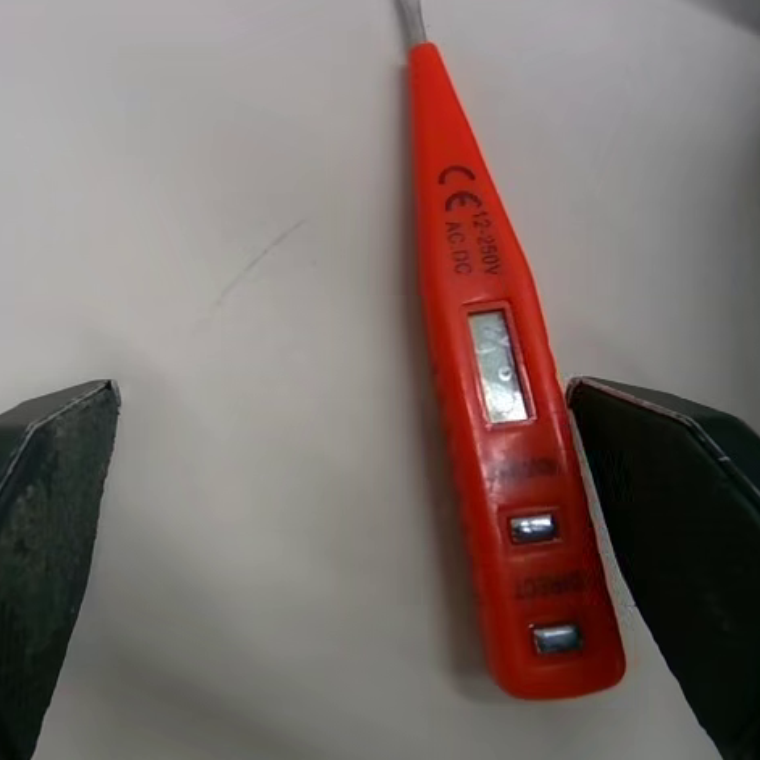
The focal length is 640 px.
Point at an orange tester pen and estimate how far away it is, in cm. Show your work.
Position in the image: (494, 357)
Opposite edges: (431, 353), (546, 327)
Size in the image = √((546 - 431)² + (353 - 327)²) = 118 px
Real size ≈ 1.8 cm
Distance = focal length · real size / size in the image = 640 · 1.8 / 118 = 9.8 cm
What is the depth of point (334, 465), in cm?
10.1
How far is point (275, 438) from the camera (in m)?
0.102
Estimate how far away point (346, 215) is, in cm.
11.1
